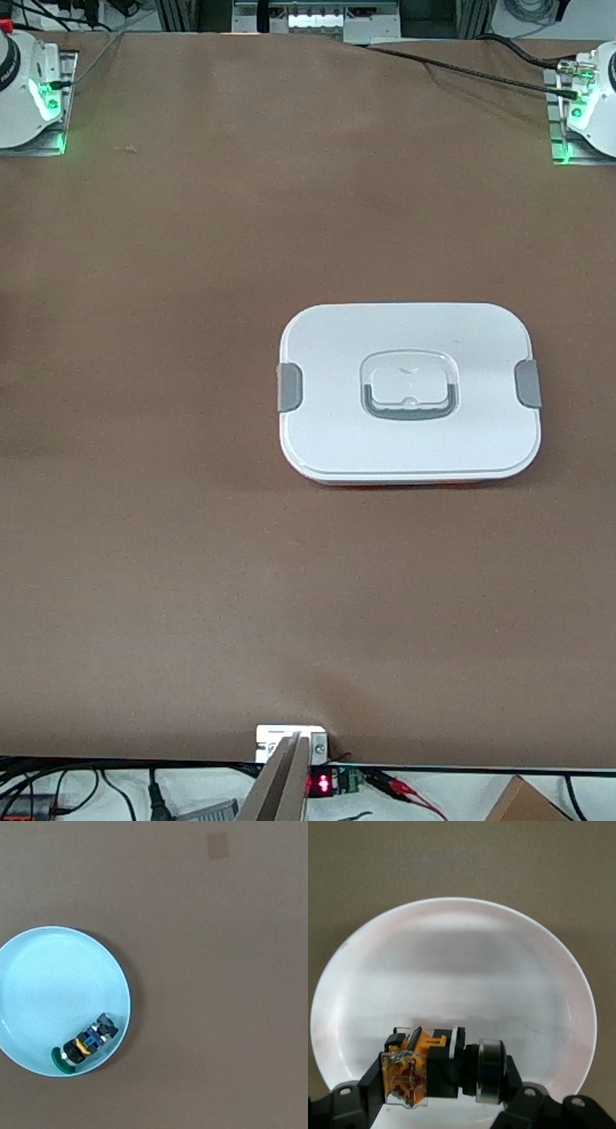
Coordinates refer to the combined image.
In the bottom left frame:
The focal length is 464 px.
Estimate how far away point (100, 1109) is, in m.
0.59
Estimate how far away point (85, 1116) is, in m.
0.59
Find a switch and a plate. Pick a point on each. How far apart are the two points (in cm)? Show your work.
Switch: pixel (82, 1043), depth ≈ 53.7 cm
Plate: pixel (43, 996), depth ≈ 57.7 cm
Offset across the image ≈ 7.8 cm
Depth offset = 57.7 − 53.7 = 4.0 cm
Total distance = √(offset across the image² + depth offset²) = √(7.8² + 4.0²) = 8.8 cm
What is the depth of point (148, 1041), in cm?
56.9
